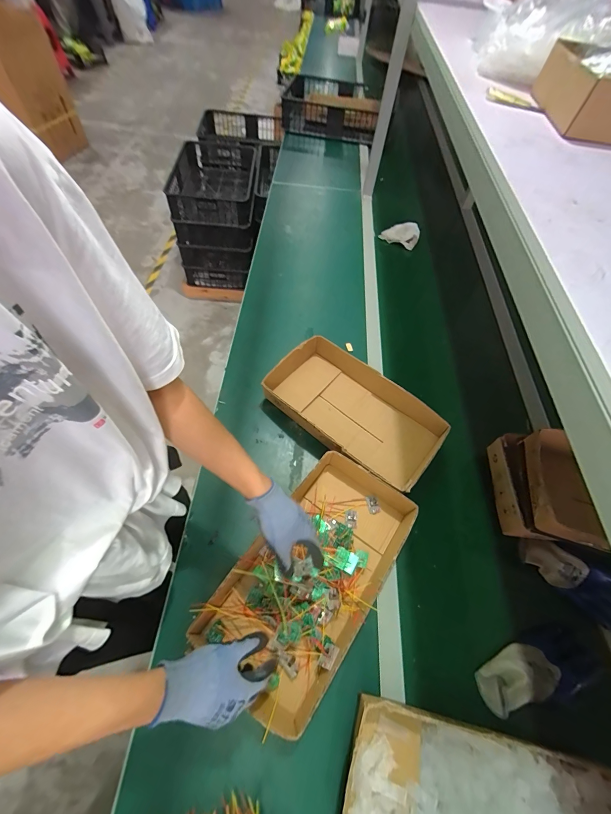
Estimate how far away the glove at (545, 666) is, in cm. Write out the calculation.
Opposite edges: (485, 706), (582, 642)
True size ~ 20.6 cm
Size in pixels = sqrt((582 - 485)**2 + (706 - 642)**2) = 116 px
Focal length ~ 320 px
Distance = focal length * true size / size in pixels = 320 * 20.6 / 116 = 56.8 cm
